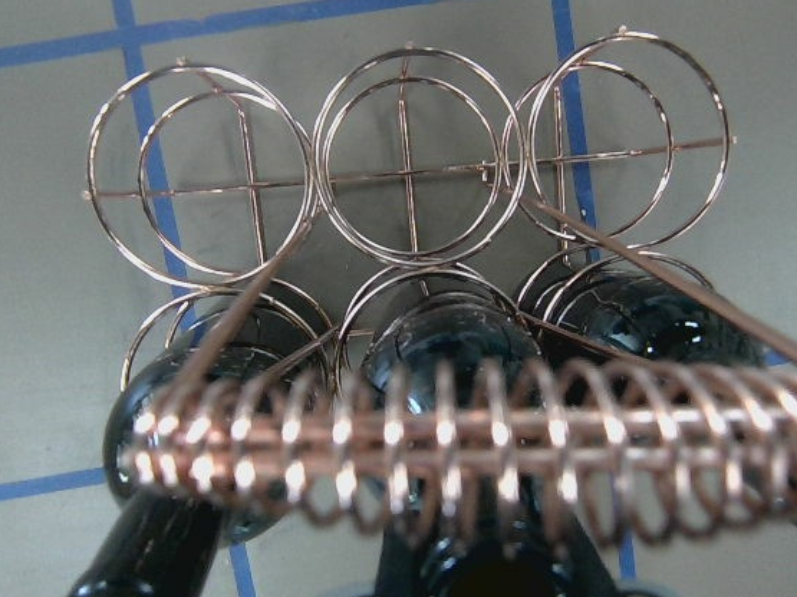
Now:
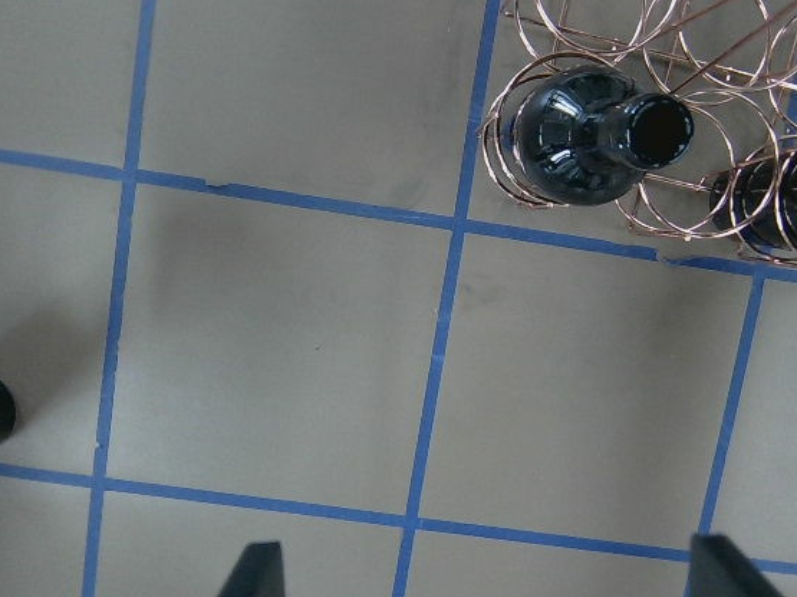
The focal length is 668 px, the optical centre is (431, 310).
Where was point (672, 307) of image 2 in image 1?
hidden
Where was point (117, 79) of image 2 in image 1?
out of view
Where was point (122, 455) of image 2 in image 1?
out of view
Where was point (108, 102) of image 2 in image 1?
out of view
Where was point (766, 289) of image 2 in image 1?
hidden
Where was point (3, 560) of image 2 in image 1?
out of view
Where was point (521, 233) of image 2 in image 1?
hidden
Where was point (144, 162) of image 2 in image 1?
out of view
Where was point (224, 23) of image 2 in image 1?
out of view
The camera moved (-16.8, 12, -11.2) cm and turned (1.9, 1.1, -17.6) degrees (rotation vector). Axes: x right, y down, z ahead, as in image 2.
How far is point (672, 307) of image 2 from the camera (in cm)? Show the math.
Same point in image 1: hidden, so can't triangulate
Depth by eye ≈ 51.2 cm
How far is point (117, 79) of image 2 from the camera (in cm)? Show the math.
Same point in image 1: out of view, so can't triangulate
Depth by eye ≈ 47.4 cm
